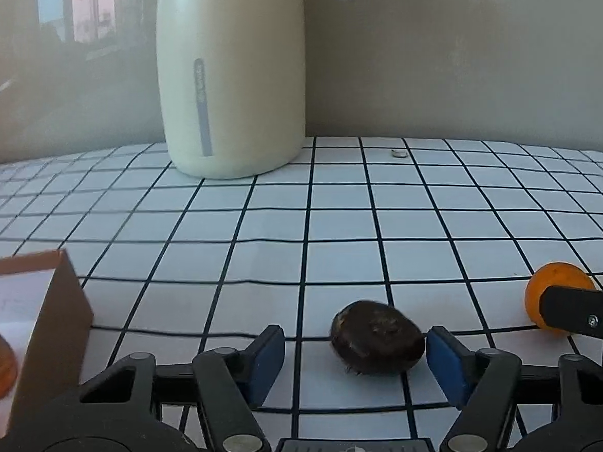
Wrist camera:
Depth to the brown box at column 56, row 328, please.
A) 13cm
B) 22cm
A)

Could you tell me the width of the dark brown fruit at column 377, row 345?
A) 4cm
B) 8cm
A)

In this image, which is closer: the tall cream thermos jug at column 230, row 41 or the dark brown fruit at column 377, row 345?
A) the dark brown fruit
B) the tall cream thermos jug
A)

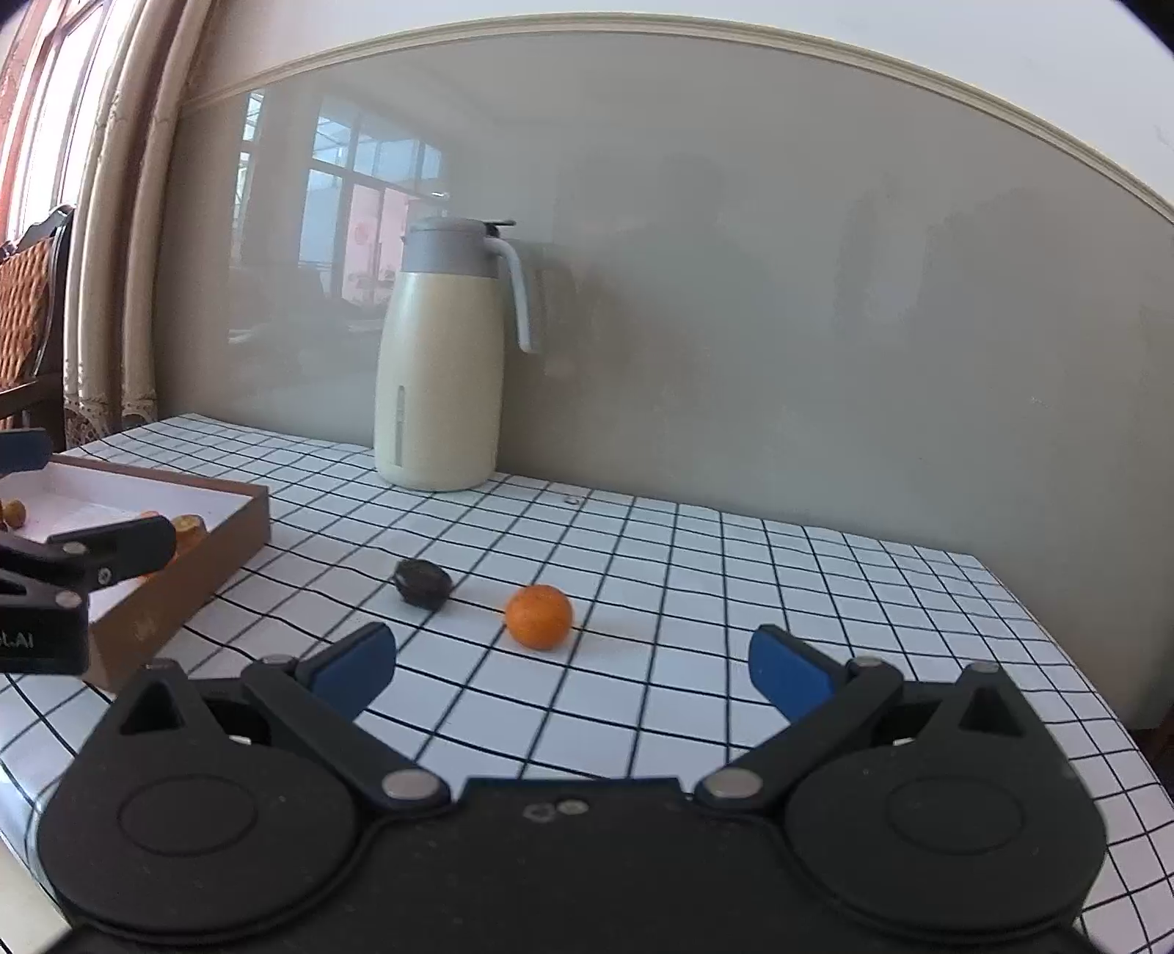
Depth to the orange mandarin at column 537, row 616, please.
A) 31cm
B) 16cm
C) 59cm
A)

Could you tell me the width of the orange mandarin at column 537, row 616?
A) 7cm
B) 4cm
B)

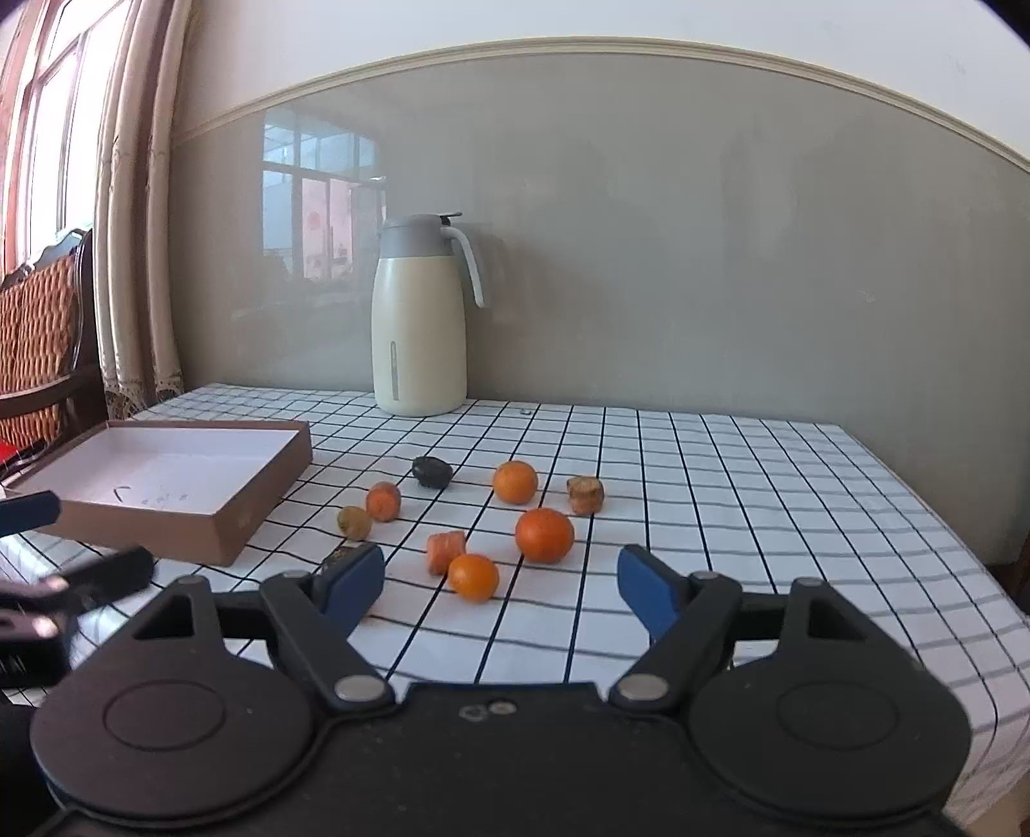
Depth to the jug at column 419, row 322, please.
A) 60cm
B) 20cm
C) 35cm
A)

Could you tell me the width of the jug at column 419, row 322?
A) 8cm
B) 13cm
B)

